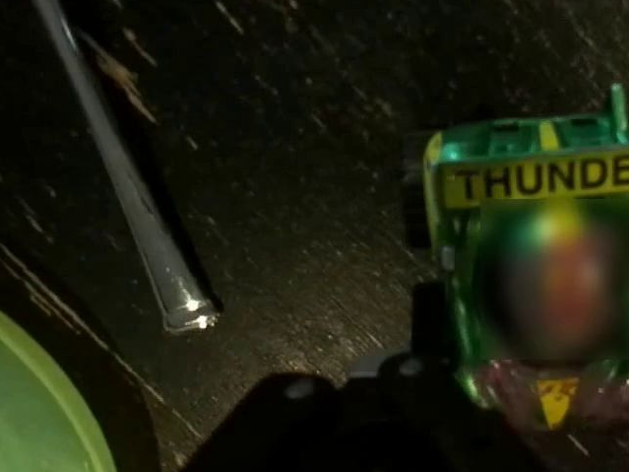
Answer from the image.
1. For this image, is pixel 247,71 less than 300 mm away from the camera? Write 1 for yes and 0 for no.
1
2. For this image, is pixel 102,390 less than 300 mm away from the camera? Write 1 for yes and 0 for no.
1
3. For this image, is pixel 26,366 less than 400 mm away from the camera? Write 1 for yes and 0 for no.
1
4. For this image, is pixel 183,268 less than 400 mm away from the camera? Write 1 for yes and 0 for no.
1
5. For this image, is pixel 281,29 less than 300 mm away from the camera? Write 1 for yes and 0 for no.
1
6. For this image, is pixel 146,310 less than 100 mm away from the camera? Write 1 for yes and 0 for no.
0
